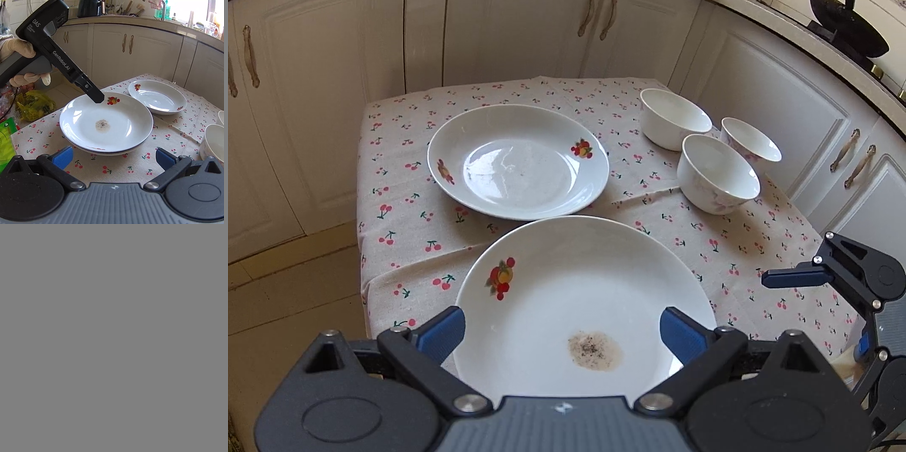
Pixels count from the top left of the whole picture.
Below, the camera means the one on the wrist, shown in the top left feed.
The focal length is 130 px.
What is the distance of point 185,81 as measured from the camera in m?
0.668

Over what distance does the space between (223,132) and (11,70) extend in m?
0.443

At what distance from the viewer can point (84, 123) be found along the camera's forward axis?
0.263 metres

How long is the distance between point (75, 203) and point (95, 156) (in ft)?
0.576

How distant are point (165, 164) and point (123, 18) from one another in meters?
0.904

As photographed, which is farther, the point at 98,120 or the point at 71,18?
the point at 71,18

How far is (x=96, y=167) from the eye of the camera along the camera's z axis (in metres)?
0.194

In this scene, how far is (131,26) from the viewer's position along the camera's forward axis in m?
0.733

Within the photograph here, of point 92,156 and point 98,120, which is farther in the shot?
point 98,120

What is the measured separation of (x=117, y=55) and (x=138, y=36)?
24.1cm

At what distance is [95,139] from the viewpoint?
231mm

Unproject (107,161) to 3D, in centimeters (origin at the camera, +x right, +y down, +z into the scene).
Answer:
(-0.8, 8.3, 20.7)

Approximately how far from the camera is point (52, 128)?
10.15 inches

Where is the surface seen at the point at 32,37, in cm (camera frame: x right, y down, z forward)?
(-11.2, -10.5, 13.2)

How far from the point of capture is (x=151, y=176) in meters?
0.183

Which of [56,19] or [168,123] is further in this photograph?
[168,123]

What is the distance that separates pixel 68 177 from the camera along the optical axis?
61 mm
